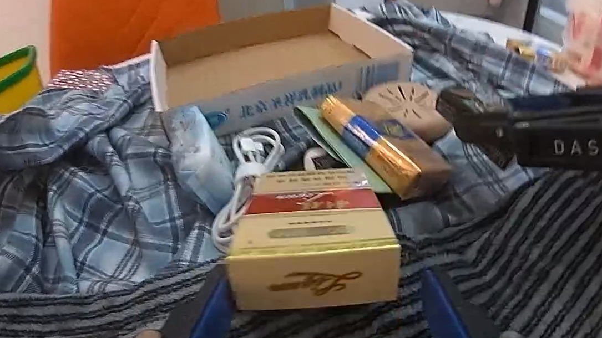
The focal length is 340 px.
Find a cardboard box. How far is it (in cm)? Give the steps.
Pixel: (314, 241)
Edges: (232, 243), (394, 234)
Apparent span = sqrt((394 - 232)^2 + (243 - 234)^2) = 162 px
Actual span: about 5.4 cm
Distance from the camera = focal length * actual span / apparent span = 340 * 5.4 / 162 = 11.3 cm
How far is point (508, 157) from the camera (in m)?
0.177
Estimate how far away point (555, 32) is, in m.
1.756
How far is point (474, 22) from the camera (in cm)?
52.1
